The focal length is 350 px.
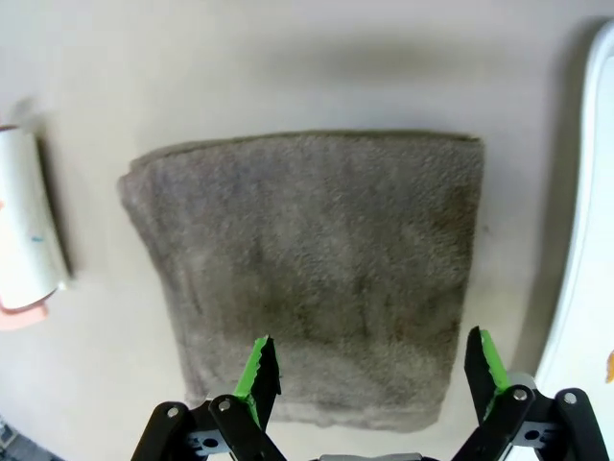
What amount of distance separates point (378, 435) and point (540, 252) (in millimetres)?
147

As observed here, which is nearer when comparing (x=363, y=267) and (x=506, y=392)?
(x=506, y=392)

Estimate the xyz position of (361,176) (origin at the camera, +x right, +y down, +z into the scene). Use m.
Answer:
(0.023, -0.025, 0.134)

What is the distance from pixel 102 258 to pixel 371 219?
161 millimetres

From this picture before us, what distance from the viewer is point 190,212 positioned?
0.154m

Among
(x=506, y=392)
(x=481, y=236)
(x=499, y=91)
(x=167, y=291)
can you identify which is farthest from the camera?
(x=167, y=291)

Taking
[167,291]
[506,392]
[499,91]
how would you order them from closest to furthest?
[506,392] < [499,91] < [167,291]

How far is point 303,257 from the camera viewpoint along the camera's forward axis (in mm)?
155

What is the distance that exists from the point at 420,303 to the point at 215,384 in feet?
0.446

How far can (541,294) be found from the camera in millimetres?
144

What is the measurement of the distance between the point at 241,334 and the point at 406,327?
8.4 centimetres

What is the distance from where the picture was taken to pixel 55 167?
0.177m

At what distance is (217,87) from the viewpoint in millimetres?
143

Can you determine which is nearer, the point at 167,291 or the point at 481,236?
the point at 481,236

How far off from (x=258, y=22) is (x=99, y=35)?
3.64 inches

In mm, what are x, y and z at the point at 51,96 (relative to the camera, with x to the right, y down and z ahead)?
(-152, -87, 160)

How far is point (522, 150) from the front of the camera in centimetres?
12.5

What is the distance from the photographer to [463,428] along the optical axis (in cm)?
18.5

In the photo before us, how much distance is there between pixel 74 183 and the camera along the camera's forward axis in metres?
0.177

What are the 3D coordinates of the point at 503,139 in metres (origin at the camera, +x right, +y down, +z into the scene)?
(0.084, -0.042, 0.126)

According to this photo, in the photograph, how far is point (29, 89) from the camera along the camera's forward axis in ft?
0.530

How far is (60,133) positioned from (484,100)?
22.3 centimetres
